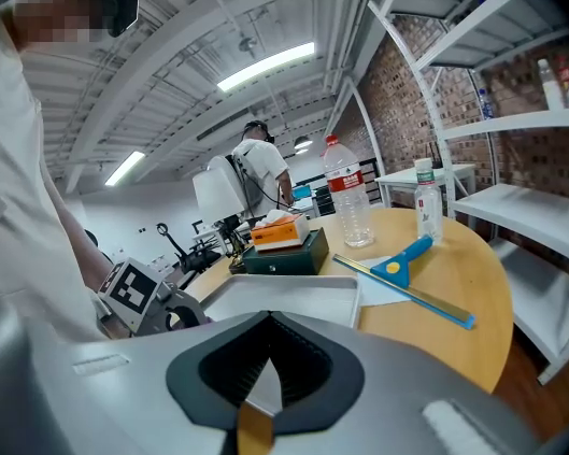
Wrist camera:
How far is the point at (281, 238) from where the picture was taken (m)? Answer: Approximately 0.433 m.
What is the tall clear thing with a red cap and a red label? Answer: It is a large plastic bottle.
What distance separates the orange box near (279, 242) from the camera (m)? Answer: Approximately 0.439 m.
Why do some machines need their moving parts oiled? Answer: Oil reduces friction so the parts move smoothly and wear out more slowly.
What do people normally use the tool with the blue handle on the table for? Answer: It is normally used to wipe water off smooth surfaces such as windows.
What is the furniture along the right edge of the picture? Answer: White metal shelves
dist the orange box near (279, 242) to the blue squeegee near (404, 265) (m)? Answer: Approximately 0.300 m.
